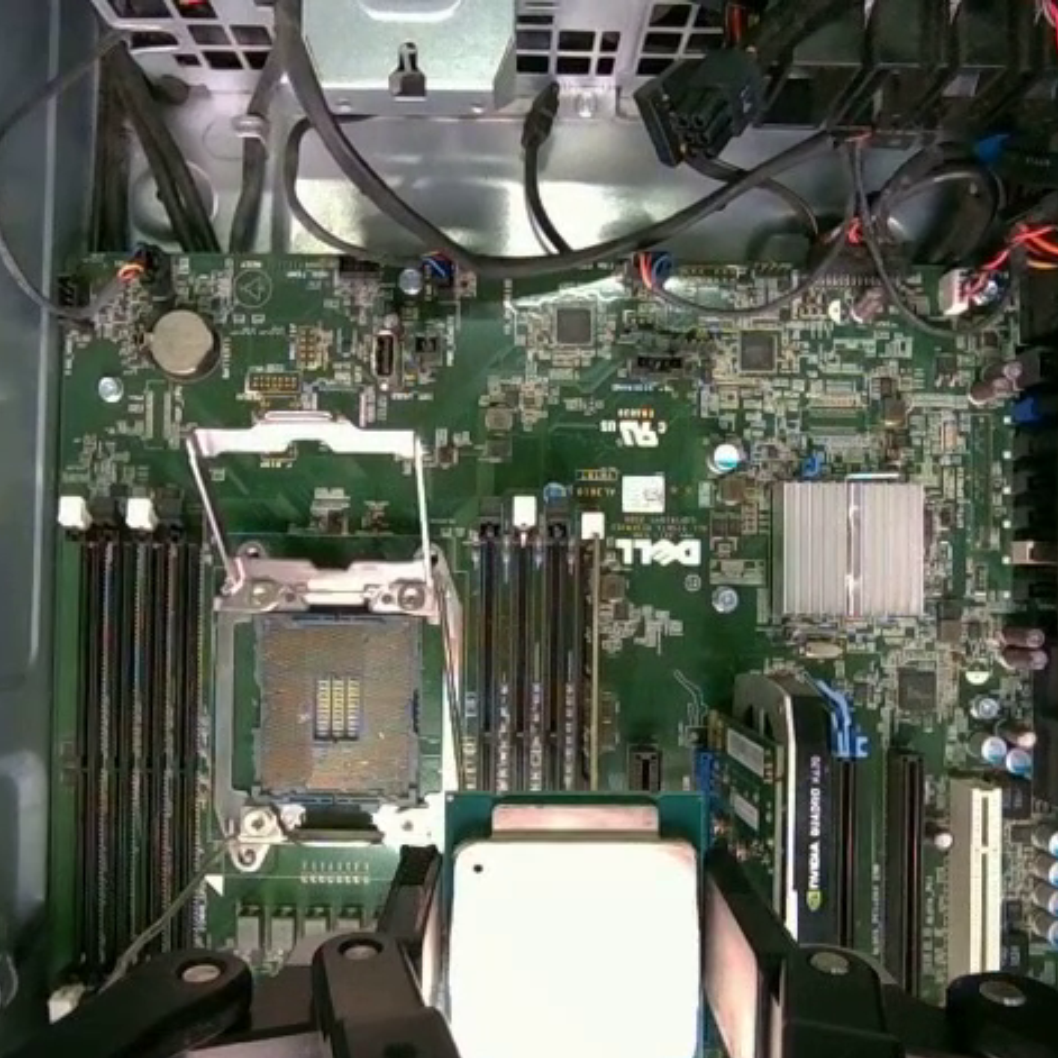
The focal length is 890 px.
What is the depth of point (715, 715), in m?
0.270
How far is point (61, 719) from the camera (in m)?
0.278
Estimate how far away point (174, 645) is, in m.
0.278
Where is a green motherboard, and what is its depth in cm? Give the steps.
Pixel: (679, 517)
Endpoints: (59, 616), (997, 636)
Apparent size = sqrt((997 - 59)^2 + (636 - 616)^2) = 938 px
True size ≈ 29.6 cm
Depth = focal length * true size / apparent size = 890 * 29.6 / 938 = 28.1 cm
